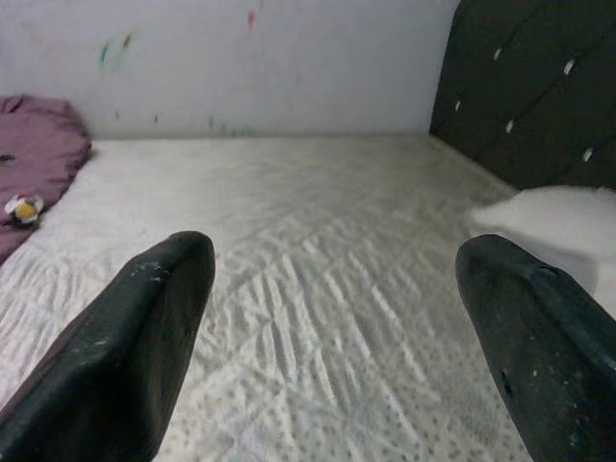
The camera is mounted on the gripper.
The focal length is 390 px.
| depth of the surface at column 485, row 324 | 88 mm |
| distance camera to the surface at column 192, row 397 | 507 mm |
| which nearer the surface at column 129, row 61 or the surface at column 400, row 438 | the surface at column 400, row 438 |
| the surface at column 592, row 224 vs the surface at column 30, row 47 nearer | the surface at column 592, row 224 |
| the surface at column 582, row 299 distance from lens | 68 mm |
